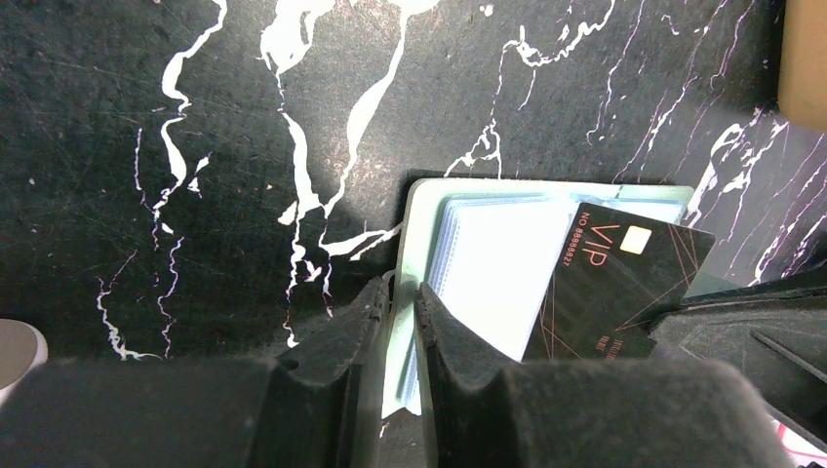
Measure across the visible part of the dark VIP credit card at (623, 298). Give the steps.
Real span ~ 4.7 cm
Opposite edges: (553, 274), (662, 312)
Span in the image = sqrt((662 - 553)**2 + (312 - 274)**2) = 115 px
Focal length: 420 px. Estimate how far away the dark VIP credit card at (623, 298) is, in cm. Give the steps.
Distance from the camera = focal length * real span / span in the image = 420 * 4.7 / 115 = 17.2 cm
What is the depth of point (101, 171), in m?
0.098
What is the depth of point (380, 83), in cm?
11.8
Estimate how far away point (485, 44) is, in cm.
12.6
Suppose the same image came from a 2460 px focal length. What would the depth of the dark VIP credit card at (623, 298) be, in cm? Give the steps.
Distance from the camera = focal length * real span / span in the image = 2460 * 4.7 / 115 = 100.5 cm
